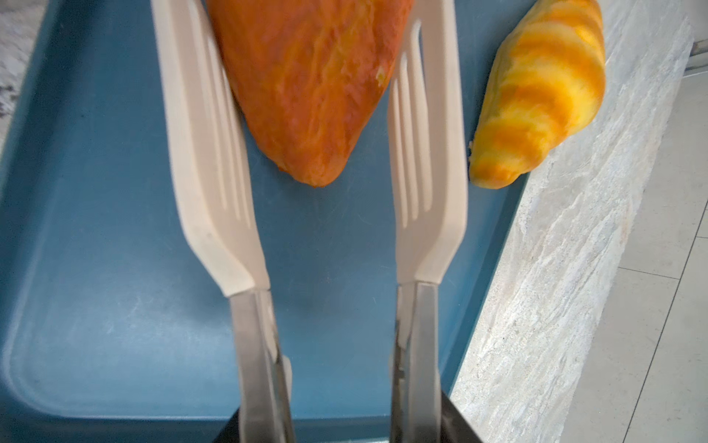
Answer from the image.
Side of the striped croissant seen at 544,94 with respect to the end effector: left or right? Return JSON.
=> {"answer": "right"}
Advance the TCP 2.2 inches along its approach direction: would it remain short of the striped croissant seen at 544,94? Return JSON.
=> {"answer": true}
